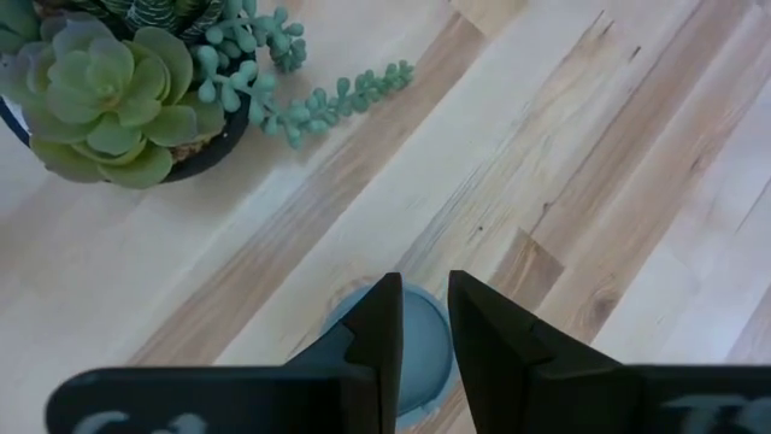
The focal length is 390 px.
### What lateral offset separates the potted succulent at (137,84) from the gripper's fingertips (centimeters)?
Left 10.5 cm.

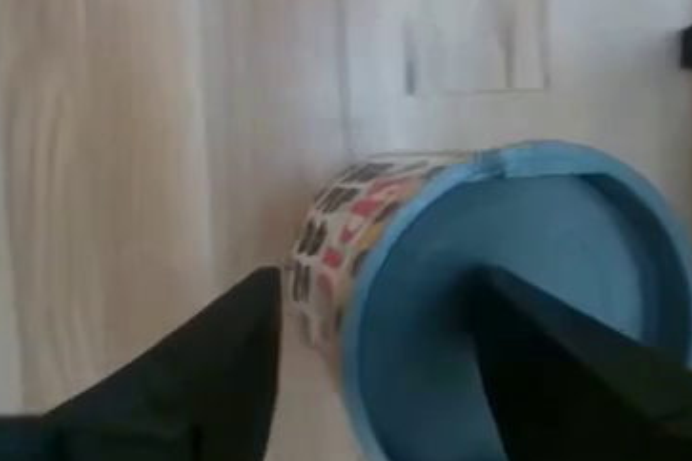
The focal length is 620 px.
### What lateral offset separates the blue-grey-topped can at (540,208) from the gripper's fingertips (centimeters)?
Right 2.7 cm.

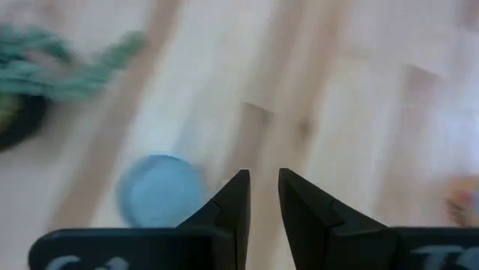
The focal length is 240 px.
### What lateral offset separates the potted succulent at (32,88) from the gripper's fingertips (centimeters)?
Left 16.6 cm.

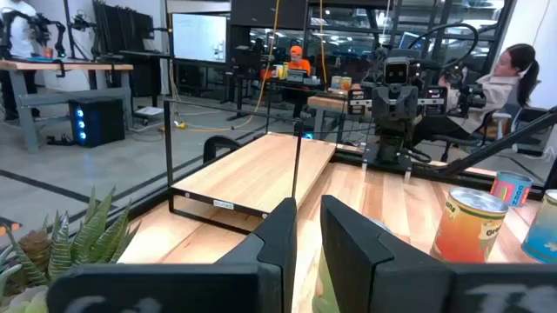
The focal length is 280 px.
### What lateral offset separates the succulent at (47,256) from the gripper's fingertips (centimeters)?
Left 18.3 cm.

